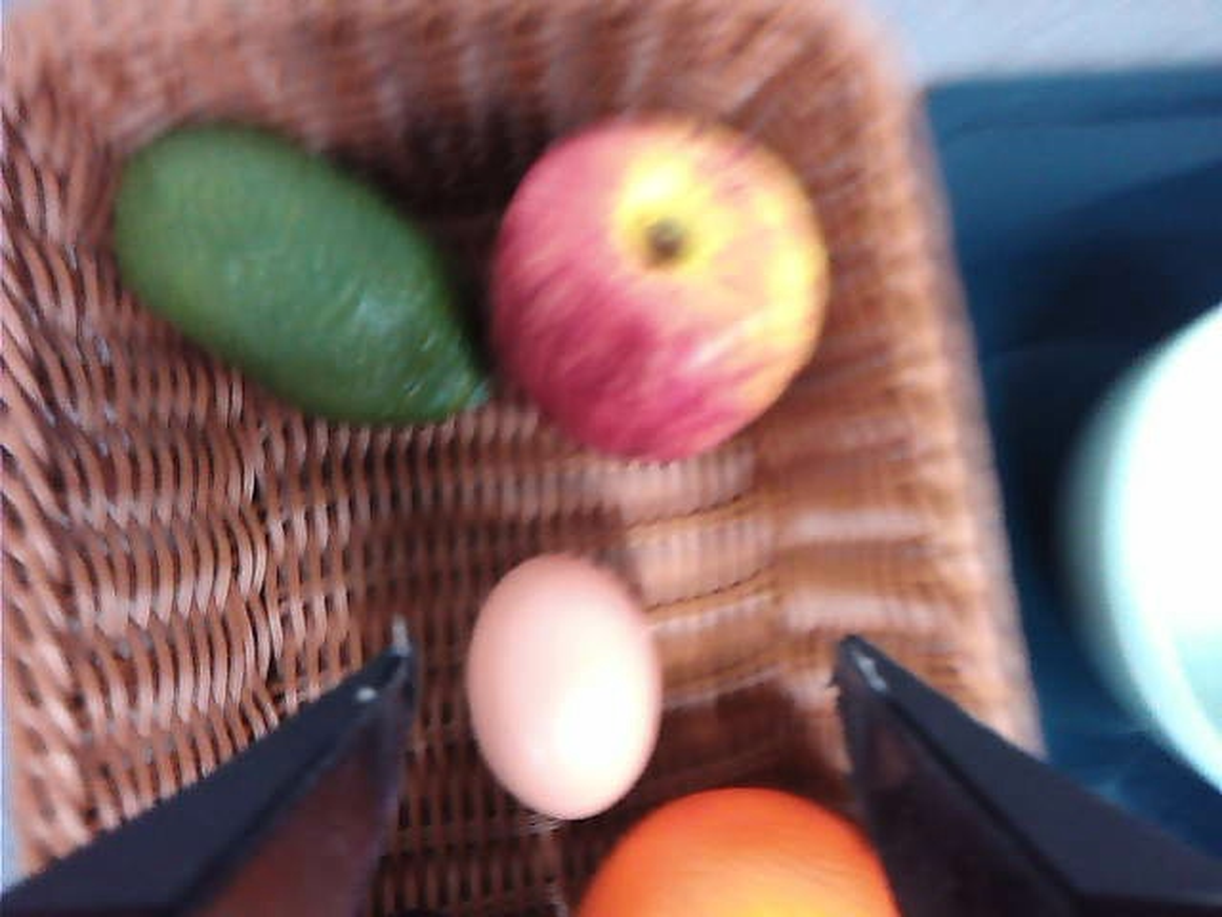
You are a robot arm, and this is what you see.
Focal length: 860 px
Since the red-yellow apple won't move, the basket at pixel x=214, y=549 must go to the right in the image to meet it.
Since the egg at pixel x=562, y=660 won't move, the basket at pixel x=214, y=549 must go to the right in the image to meet it.
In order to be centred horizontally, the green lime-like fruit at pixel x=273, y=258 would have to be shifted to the right.
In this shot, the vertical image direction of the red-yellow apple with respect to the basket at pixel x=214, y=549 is up.
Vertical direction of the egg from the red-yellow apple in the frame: down
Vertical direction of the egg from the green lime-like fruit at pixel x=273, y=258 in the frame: down
